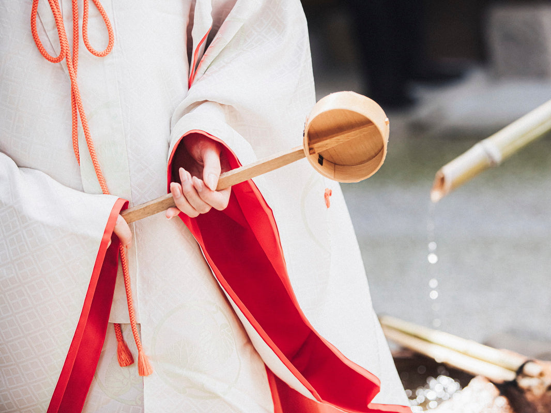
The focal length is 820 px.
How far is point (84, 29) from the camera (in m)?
1.02
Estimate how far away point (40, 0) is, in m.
1.02
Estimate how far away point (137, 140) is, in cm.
103.4
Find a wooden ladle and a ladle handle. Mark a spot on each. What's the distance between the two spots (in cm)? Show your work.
Wooden ladle: at (323, 148), depth ≈ 95.2 cm
Ladle handle: at (222, 183), depth ≈ 98.6 cm
Gap in the image plane ≈ 12.8 cm
Depth gap = 98.6 − 95.2 = 3.4 cm
Straight-line distance = √(gap in the image plane² + depth gap²) = √(12.8² + 3.4²) = 13.2 cm
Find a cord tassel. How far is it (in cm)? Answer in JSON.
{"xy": [122, 348], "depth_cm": 104.8}
